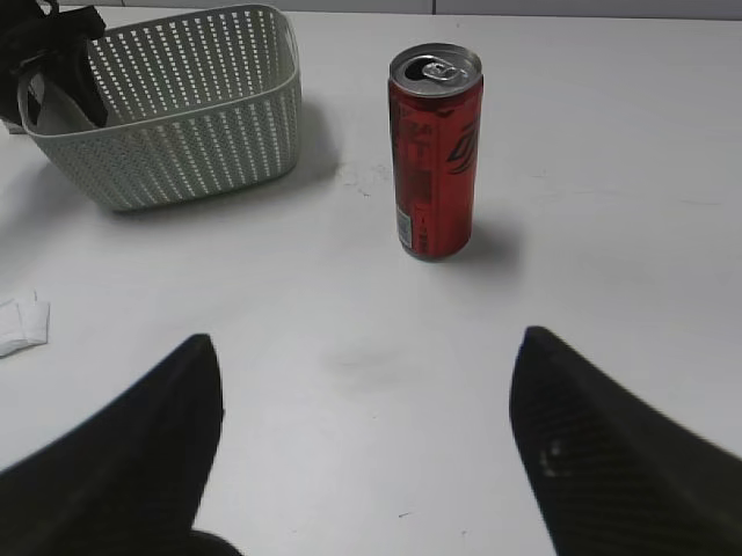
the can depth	30.6 cm
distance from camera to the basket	53.2 cm
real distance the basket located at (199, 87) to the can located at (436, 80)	30.5 cm
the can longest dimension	14.1 cm
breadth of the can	5.0 cm
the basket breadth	18.2 cm
